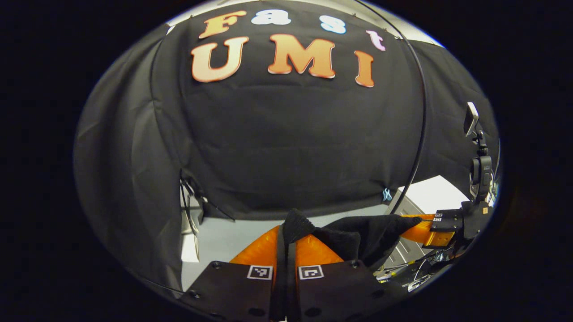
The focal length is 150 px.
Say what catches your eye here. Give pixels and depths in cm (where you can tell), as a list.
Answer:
- black garment [358, 237]
- pale grey floor [233, 237]: 82.2 cm
- thin black cable [423, 134]

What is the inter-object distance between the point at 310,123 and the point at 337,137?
0.177m

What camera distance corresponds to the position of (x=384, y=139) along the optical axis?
0.713 m

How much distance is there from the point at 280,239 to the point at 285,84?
72.0cm

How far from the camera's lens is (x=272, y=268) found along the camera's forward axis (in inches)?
2.64

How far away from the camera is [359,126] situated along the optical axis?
0.692 metres

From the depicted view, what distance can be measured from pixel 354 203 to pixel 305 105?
3.117ft

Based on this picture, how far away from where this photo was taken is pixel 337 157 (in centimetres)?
80.1

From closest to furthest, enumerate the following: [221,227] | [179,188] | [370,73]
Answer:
1. [370,73]
2. [179,188]
3. [221,227]

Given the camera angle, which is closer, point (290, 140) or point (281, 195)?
point (290, 140)

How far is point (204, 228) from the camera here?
2.788 feet

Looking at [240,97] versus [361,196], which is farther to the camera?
[361,196]

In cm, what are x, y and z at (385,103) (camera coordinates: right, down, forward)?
(56.4, -38.8, 60.0)

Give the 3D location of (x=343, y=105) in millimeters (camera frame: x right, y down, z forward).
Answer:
(292, -339, 641)

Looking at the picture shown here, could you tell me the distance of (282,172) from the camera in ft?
2.875

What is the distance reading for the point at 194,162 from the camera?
29.11 inches

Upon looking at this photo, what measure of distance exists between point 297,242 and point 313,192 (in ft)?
2.888

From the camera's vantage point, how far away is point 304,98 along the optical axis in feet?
2.100
